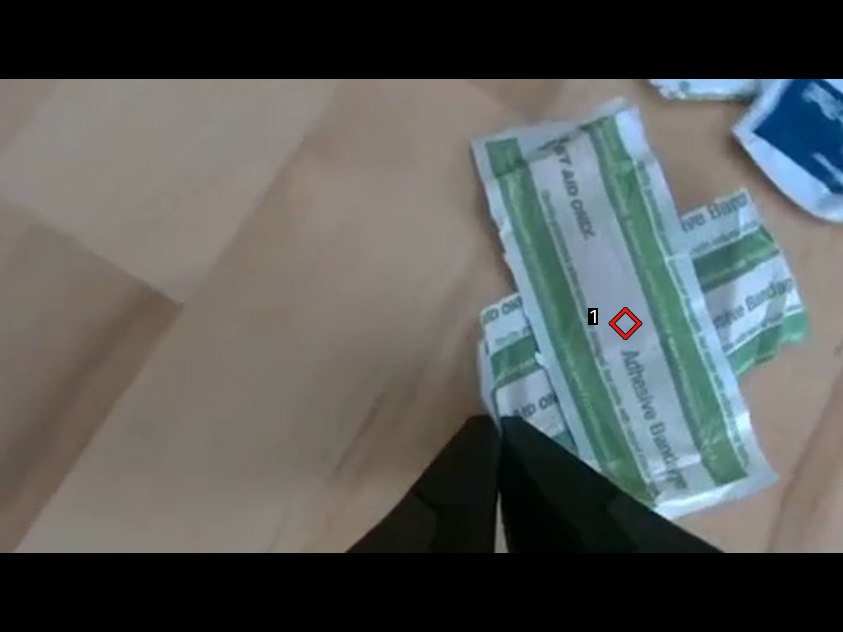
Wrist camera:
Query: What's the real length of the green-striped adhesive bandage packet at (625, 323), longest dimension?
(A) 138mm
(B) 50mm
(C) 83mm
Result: (C) 83mm
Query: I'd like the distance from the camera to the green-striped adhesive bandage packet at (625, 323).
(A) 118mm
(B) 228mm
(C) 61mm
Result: (A) 118mm
